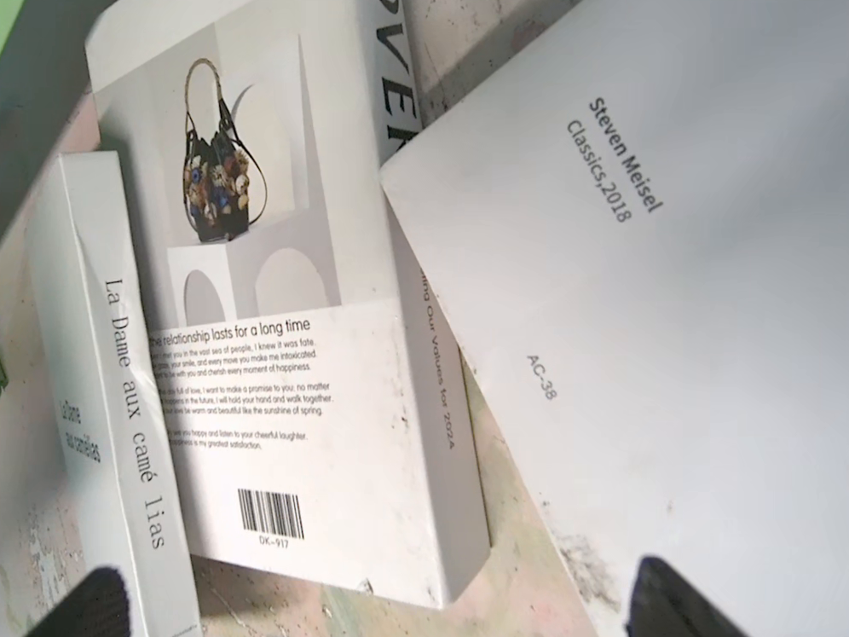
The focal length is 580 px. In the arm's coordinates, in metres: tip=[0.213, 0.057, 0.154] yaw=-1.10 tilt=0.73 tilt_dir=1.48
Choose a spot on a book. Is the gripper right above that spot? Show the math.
Book: pixel (250, 60)
Where the gripper would land: (570, 406)
Gap right in the picture ≈ -0.134 m
Gap up in the picture ≈ 0.113 m
Picture right, in the arm's axes = (cos(yaw), sin(yaw)) = (cos(-1.10), sin(-1.10)) = (0.454, -0.891)
Picture up, in the arm's axes = (-sin(yaw), cos(yaw)) = (0.891, 0.454)
Move = gap right × picture right + gap up × picture up = -0.134 × (0.454, -0.891) + 0.113 × (0.891, 0.454) = (0.040, 0.171) m
Target = tip + move = (0.213, 0.057) + (0.040, 0.171) = (0.253, 0.228) m
Length of the move = √(0.040² + 0.171²) = 0.176 m
Lined up (within 0.02 m)? 0.176 ≥ 0.02, so no
